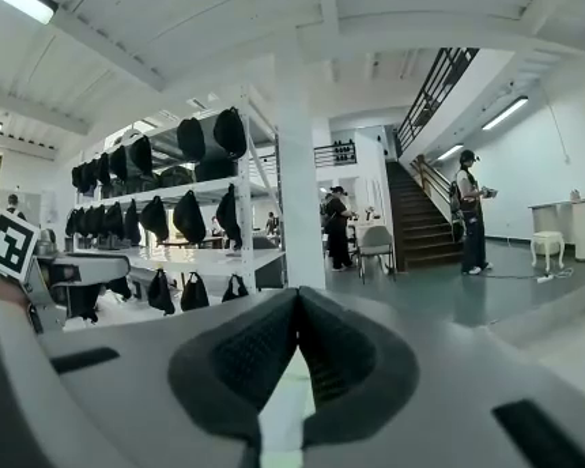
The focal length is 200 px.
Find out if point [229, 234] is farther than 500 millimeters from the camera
yes
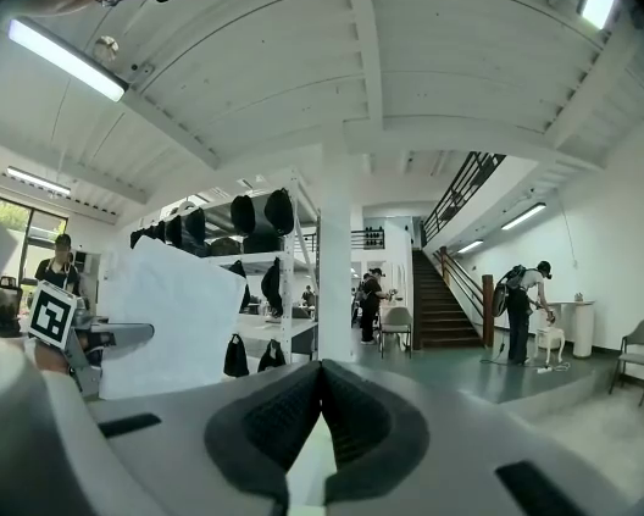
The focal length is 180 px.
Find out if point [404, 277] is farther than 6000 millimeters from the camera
no
